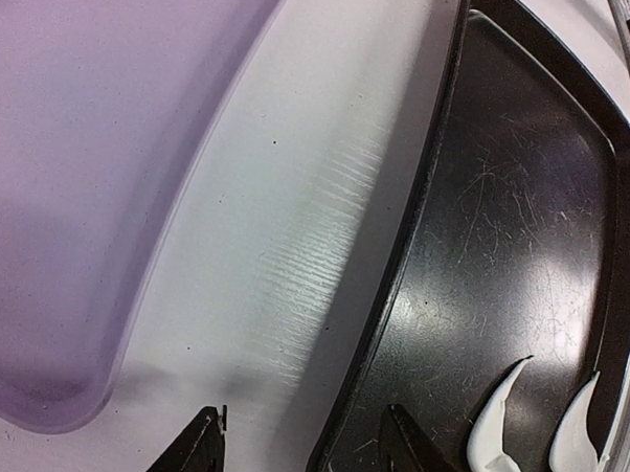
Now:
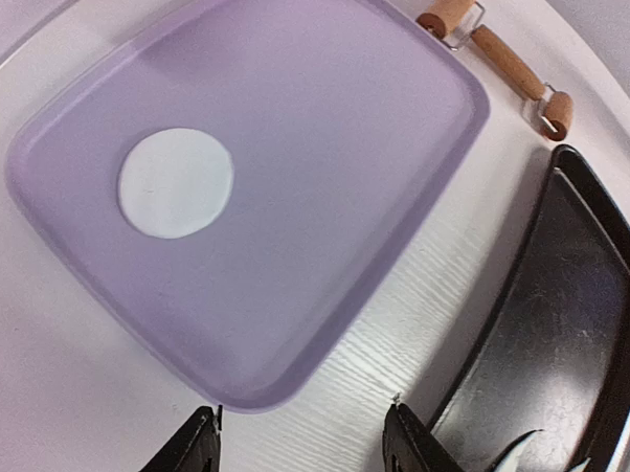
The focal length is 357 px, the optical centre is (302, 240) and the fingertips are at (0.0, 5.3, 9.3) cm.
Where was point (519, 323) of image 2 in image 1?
[466, 218]
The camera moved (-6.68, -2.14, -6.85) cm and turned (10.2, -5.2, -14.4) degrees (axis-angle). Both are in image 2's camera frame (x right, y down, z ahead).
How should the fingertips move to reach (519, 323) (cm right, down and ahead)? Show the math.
In image 1: (466, 218)
Lens distortion: too large to triangulate
Estimated depth ≈ 22.9 cm
Right of the camera ≈ 16.3 cm
Down from the camera ≈ 6.2 cm
Offset = (right, down, depth) - fingertips = (16.3, 6.2, 22.9) - (0.0, 5.3, 9.3) = (16.3, 0.9, 13.6) cm
Between the fingers? no
